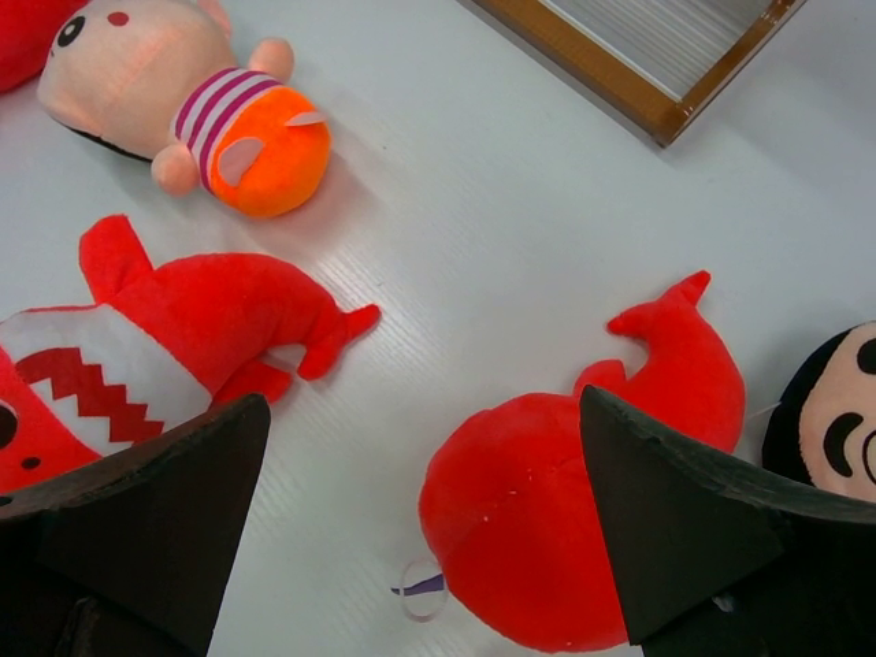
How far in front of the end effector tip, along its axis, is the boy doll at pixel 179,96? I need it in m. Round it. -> 0.22 m.
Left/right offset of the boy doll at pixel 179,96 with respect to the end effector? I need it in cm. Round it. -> 14 cm to the left.
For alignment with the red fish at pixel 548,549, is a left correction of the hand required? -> Nope.
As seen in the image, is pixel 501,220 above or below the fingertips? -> Above.
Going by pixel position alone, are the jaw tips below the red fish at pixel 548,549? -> Nope.
